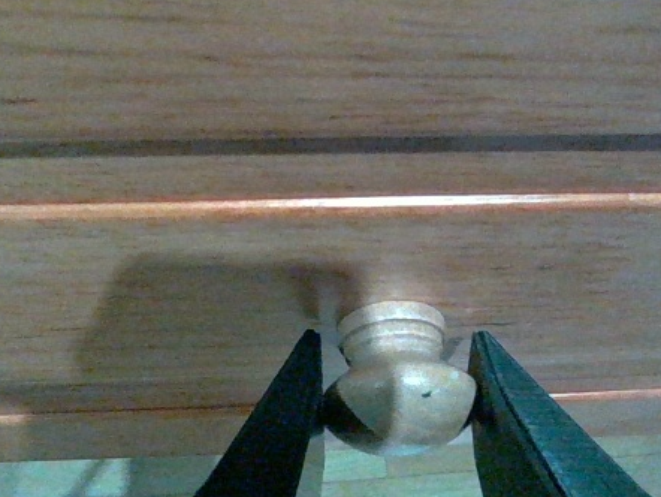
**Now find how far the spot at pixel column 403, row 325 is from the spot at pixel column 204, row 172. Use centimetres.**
4 cm

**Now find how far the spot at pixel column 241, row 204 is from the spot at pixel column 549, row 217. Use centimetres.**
4 cm

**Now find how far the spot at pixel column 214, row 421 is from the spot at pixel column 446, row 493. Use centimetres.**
29 cm

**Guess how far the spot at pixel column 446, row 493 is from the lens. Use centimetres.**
38 cm

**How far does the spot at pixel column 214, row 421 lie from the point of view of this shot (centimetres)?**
13 cm

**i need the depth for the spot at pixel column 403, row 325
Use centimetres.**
9 cm

